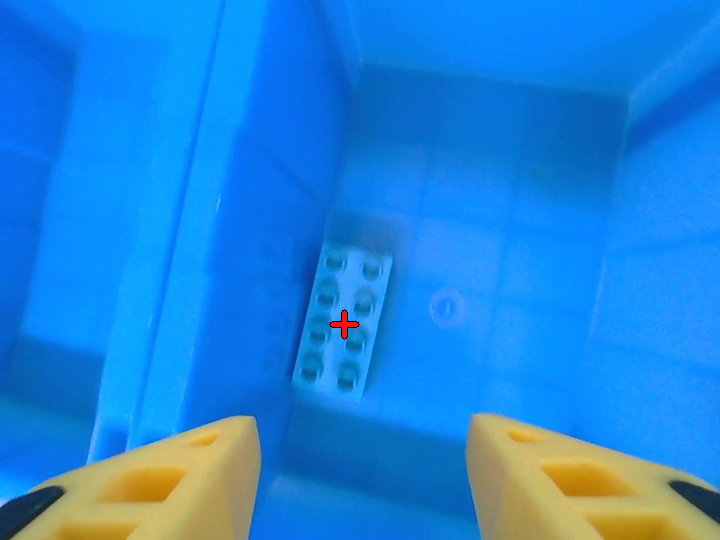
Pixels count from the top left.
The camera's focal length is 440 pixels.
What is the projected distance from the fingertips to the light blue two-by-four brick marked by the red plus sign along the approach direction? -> Around 93 mm to go.
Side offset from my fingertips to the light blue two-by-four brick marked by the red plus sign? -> 6 mm to the left, roughly.
